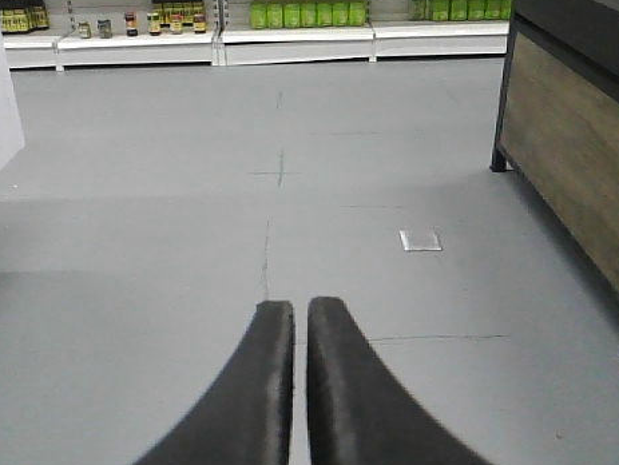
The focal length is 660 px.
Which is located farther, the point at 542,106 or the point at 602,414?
the point at 542,106

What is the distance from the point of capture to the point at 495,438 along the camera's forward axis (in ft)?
4.458

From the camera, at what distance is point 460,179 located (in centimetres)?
242.9

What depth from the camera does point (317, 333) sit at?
0.350ft

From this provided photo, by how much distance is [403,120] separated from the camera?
2.977 m

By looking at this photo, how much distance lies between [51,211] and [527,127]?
160.6cm

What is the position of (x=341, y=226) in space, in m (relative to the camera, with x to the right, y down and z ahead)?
(0.102, -0.020, 2.138)

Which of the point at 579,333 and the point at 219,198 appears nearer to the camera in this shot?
the point at 579,333

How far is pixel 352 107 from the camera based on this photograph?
124.26 inches

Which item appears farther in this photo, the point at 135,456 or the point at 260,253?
the point at 260,253

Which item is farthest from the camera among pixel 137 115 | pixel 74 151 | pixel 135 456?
pixel 137 115

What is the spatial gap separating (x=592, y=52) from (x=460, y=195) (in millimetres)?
876

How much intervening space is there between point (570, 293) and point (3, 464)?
139.3cm

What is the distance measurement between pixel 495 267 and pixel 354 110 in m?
1.429

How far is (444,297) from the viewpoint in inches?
70.22

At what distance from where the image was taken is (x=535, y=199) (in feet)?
7.425

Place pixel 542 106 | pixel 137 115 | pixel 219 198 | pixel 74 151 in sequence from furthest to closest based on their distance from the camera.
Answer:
pixel 137 115, pixel 74 151, pixel 219 198, pixel 542 106

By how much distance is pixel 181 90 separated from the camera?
136.82 inches

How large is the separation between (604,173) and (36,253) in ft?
5.260

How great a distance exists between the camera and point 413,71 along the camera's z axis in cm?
367.8

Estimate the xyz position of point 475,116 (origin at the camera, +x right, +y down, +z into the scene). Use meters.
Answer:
(0.753, -0.528, 3.009)

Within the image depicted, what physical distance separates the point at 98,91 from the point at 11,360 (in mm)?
2210

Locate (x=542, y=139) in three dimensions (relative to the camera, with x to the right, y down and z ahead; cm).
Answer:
(69.5, -28.0, 199.4)
